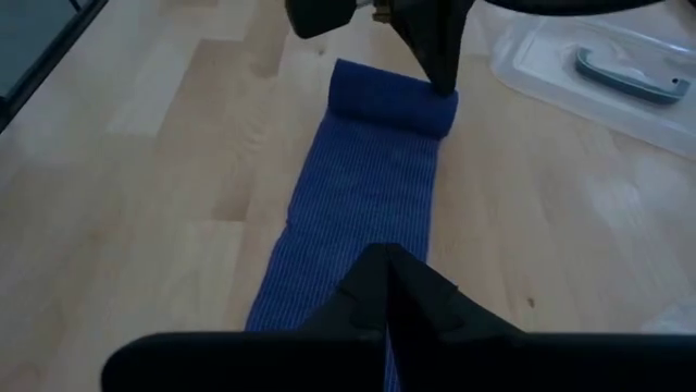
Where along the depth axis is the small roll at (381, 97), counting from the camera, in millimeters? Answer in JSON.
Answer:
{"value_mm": 285}
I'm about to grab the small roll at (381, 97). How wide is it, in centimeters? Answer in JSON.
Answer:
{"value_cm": 4.0}
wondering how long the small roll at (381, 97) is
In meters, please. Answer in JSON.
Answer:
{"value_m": 0.103}
